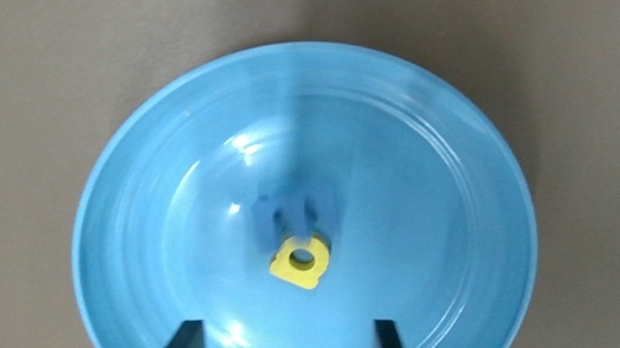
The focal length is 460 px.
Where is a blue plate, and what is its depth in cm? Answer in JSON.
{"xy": [444, 175], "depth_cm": 20.4}
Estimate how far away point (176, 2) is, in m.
0.187
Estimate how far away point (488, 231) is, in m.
0.208
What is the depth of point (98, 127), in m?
0.200
